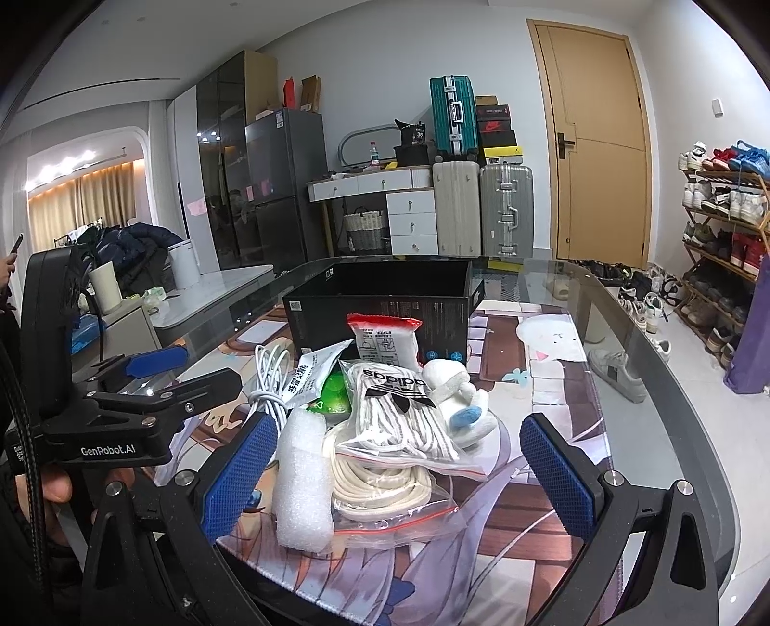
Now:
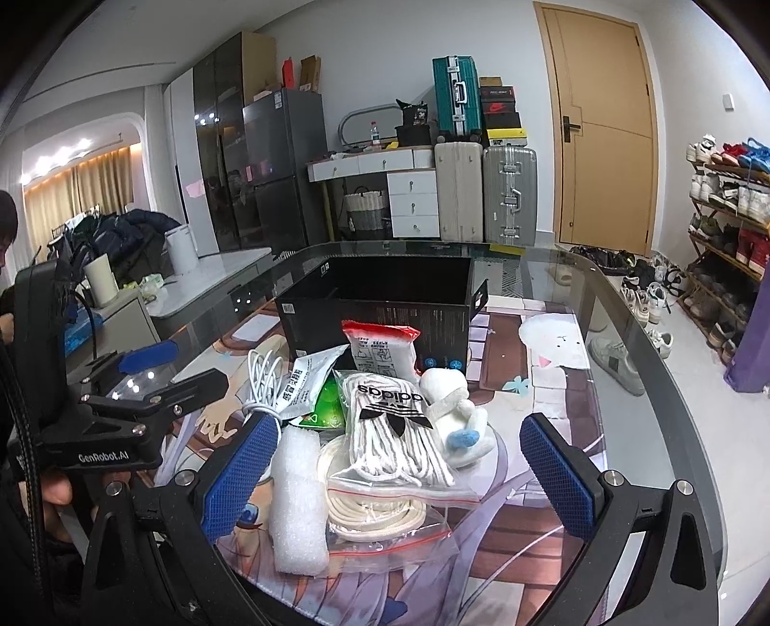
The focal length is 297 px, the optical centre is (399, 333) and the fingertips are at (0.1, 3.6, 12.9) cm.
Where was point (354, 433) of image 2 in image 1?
[360, 409]
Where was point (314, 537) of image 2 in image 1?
[319, 509]
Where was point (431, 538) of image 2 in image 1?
[437, 514]
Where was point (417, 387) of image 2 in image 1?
[420, 375]
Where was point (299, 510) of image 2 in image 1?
[305, 481]
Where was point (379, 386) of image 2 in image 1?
[383, 372]
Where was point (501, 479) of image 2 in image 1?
[505, 460]
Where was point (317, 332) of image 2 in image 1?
[322, 331]
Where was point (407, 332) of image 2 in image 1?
[409, 321]
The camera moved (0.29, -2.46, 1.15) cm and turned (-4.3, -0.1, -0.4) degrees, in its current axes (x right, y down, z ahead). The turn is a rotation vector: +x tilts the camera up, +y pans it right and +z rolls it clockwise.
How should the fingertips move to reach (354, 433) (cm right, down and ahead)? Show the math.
In image 1: (360, 409)
Lens distortion: small
Corrected for the turn = (360, 409) rotated by (4.3, 0.1, 0.4) degrees = (361, 385)
Parallax in y = 385 − 433 = -48 px
Pixels from centre = 385 − 333 = 52 px
Depth = (focal length × move down − pixels from centre × move ahead) ÷ parallax = (297 × (-2.46) − 52 × 1.15) ÷ (-48) = (-730.62 − 59.8) ÷ (-48) = -790.42 ÷ (-48) = 16.5 cm
Right of the camera ≈ -2.7 cm
Down from the camera ≈ 5.8 cm
Offset = (right, down, depth) − fingertips = (-2.7, 5.8, 16.5) − (0.1, 3.6, 12.9) = (-2.8, 2.2, 3.6) cm
Between the fingers? no
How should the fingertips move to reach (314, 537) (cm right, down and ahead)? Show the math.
In image 1: (319, 509)
Lens distortion: too large to triangulate
Depth ≈ 11.2 cm
Right of the camera ≈ -4.0 cm
Down from the camera ≈ 9.7 cm
Offset = (right, down, depth) − fingertips = (-4.0, 9.7, 11.2) − (0.1, 3.6, 12.9) = (-4.1, 6.1, -1.7) cm
Between the fingers? no
